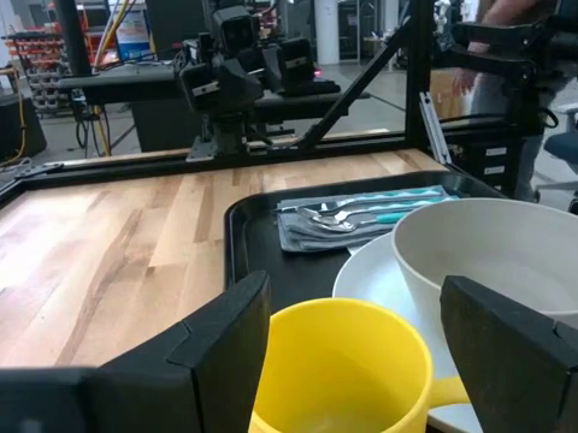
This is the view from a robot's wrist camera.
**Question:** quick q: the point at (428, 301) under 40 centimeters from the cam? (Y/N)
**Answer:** Y

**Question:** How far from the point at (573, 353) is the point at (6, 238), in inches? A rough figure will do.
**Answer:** Approximately 26 inches.

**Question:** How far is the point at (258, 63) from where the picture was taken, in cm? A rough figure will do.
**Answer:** Roughly 54 centimeters from the viewpoint.

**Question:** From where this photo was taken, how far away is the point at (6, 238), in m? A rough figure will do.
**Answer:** Roughly 0.56 meters.

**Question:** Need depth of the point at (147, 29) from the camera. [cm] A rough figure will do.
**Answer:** I'd say 149 centimeters.

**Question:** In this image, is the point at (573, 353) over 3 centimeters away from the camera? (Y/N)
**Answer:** Y

